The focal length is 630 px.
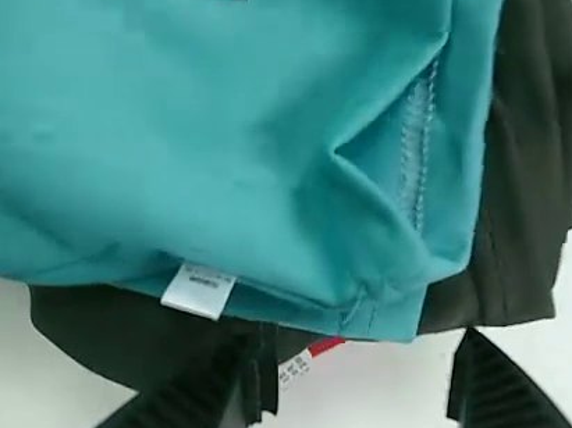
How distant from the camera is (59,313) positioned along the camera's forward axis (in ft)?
0.598

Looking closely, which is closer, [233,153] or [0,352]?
[233,153]

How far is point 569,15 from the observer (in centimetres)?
16.5

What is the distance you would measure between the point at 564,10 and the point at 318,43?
65mm

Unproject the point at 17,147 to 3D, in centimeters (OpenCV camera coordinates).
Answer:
(-6.1, -1.5, 14.7)

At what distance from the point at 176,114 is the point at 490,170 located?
83 millimetres

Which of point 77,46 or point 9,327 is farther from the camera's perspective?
point 9,327

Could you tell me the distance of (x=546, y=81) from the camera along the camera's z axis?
164 mm

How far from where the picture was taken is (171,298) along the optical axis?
0.481 feet

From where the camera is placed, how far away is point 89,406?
25.1 cm

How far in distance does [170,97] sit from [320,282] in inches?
2.33

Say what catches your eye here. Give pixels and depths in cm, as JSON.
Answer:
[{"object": "teal shirt", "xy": [189, 102], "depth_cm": 16.0}, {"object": "black shirt", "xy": [529, 143], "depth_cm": 16.7}]

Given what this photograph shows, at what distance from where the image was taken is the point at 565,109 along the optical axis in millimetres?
169

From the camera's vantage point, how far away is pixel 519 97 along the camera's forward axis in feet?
0.542

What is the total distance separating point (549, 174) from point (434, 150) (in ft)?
0.140

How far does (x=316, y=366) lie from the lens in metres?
0.247

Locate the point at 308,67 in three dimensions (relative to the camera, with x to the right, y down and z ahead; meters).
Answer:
(0.006, -0.036, 0.159)
